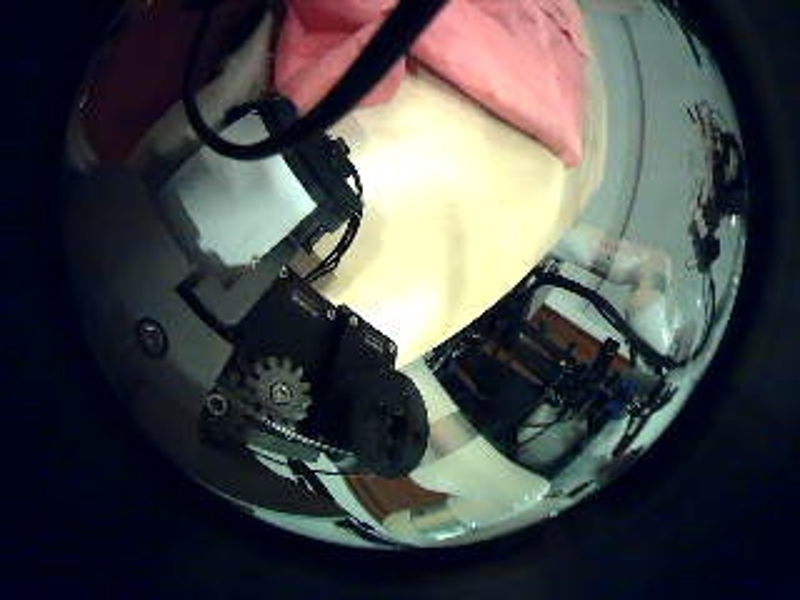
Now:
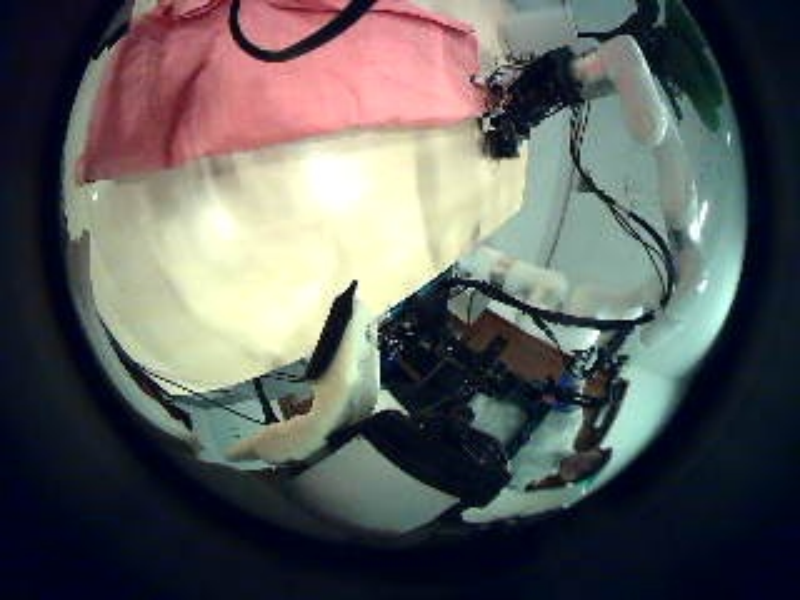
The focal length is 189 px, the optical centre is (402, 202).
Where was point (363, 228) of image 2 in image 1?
[476, 173]
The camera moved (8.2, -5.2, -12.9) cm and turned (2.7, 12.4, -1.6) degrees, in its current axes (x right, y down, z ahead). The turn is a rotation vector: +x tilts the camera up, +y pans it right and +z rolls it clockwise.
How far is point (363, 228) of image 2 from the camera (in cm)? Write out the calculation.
In image 1: (476, 173)
Lens distortion: small
Corrected for the turn = (476, 173) rotated by (-2.7, -12.4, 1.6) degrees = (432, 185)
Shift in x = 432 - 363 = 69 px
Pixels from centre = 432 - 402 = 30 px
Depth = (focal length * move right - pixels from centre * move ahead) / shift = (189 * 8.2 - 30 * (-12.9)) / 69 = (1549.8 - (-387)) / 69 = 1936.8 / 69 = 28.1 cm
